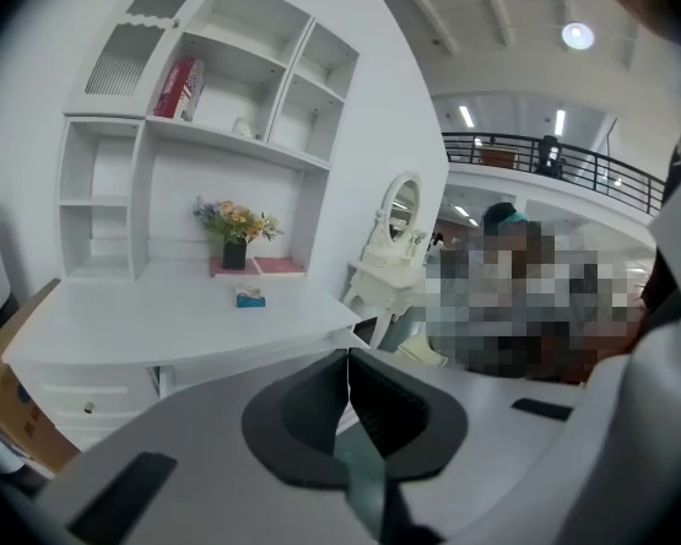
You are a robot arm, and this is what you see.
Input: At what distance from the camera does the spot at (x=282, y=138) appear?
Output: 772mm
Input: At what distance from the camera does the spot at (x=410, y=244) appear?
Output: 1827mm
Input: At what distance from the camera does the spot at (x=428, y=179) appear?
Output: 1772mm
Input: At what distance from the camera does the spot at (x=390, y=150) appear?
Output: 1260mm
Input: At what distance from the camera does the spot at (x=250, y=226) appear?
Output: 592mm
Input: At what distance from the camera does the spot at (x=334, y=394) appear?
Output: 92mm
